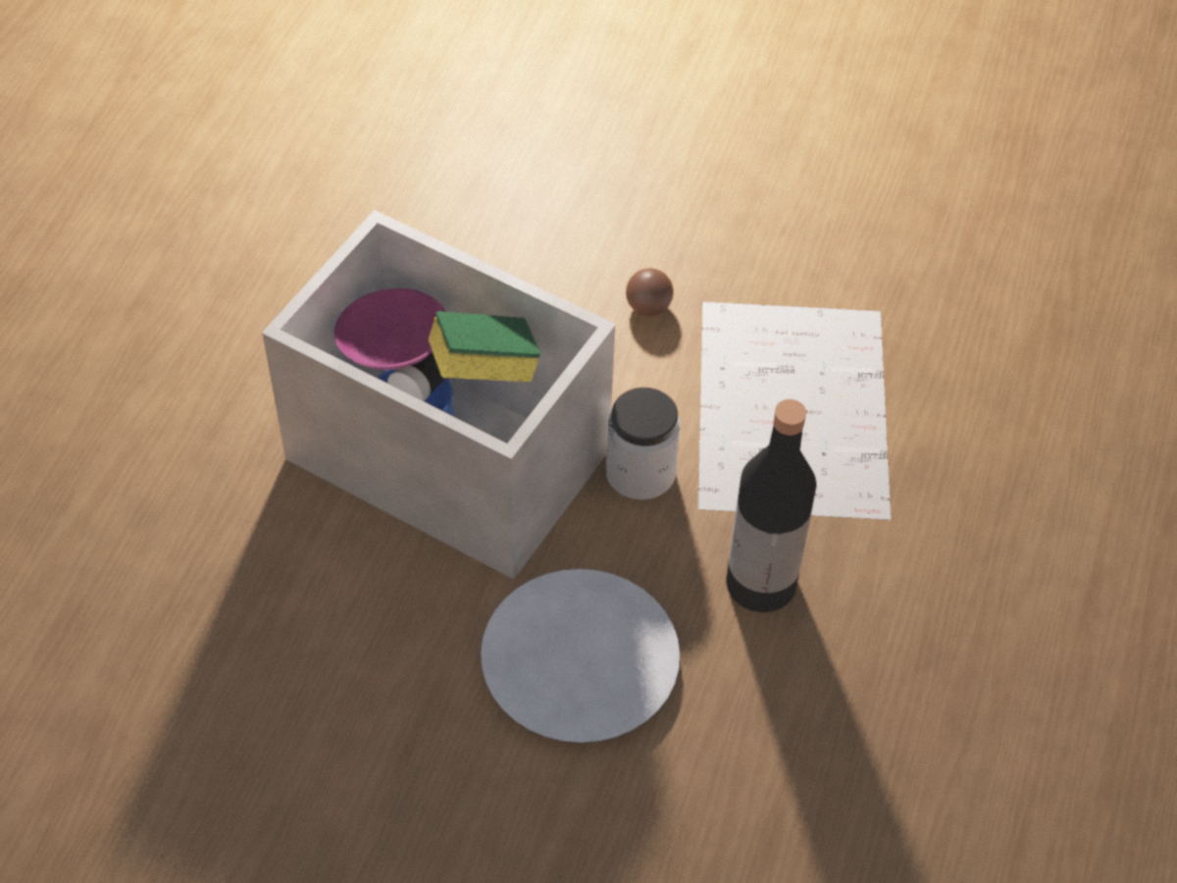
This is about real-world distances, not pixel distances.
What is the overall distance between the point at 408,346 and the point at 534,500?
216 mm

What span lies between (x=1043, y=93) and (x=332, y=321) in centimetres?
102.7

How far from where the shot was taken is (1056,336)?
2.257 meters

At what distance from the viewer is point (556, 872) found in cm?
184.7

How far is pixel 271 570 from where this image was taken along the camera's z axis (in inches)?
80.45

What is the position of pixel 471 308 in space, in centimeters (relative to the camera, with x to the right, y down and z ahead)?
(-12.6, -14.3, 206.8)

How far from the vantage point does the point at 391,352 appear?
6.660ft

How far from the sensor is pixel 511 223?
2.346m

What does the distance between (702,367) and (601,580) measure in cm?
32.3

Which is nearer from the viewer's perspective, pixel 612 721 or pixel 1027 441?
pixel 612 721

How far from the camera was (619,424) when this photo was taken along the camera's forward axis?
2.026 metres

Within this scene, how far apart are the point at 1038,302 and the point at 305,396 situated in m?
0.887

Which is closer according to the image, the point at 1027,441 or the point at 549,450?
the point at 549,450

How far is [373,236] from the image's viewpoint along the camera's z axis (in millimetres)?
2052

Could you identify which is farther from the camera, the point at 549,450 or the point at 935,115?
the point at 935,115

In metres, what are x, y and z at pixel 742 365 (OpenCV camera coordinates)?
(0.179, -0.088, 2.221)

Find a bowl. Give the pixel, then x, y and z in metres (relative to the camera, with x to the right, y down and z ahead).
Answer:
[387, 328], at (-0.215, -0.121, 2.056)

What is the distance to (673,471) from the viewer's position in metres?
2.093
